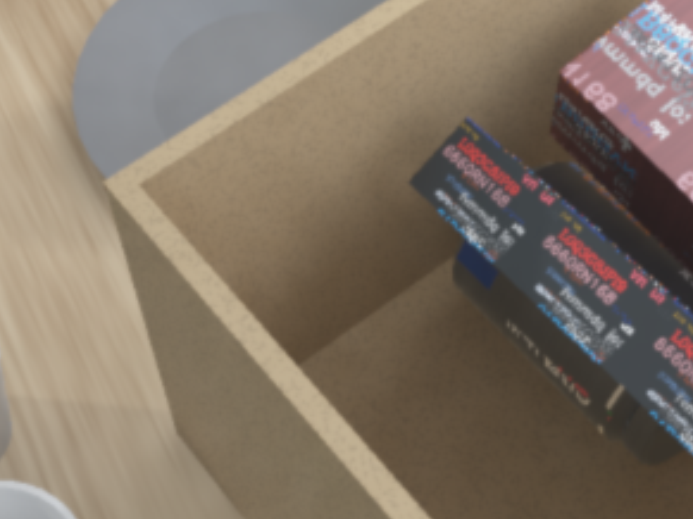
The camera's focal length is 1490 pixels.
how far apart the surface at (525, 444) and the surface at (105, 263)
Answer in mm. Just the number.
239
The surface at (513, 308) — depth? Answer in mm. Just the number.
702
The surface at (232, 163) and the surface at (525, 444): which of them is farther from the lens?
surface at (525, 444)
